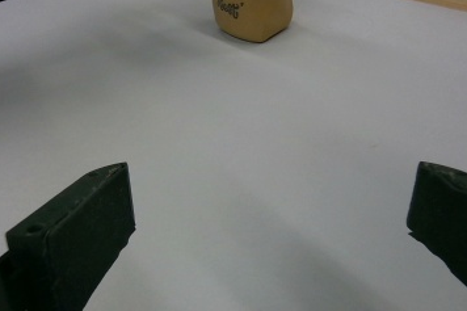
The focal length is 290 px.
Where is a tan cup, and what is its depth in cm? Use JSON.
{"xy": [252, 16], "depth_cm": 26.6}
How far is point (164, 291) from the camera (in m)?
0.139
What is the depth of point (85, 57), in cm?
30.6
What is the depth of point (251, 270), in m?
0.142
